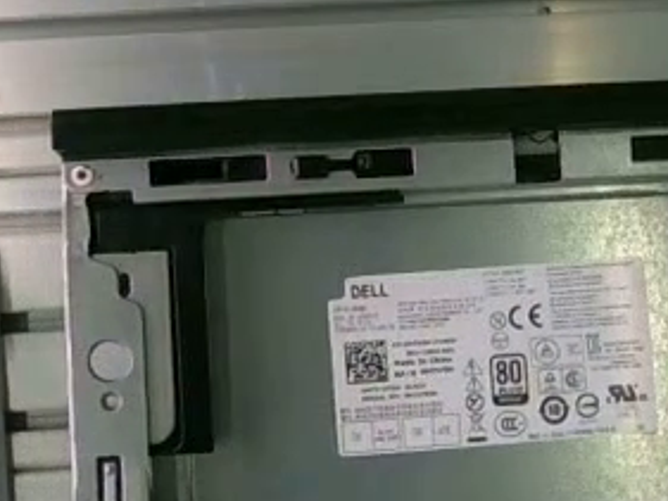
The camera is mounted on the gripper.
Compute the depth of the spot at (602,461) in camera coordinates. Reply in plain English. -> Looks like 0.231 metres.
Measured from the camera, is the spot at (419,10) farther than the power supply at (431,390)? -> yes
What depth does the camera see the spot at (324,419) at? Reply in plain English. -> Its depth is about 0.223 metres.
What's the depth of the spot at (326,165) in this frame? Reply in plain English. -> 0.215 metres, roughly.
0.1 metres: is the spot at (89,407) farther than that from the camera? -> yes
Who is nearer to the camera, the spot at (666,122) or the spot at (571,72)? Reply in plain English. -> It's the spot at (666,122).
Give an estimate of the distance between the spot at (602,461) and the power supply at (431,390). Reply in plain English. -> Looks like 0.045 metres.
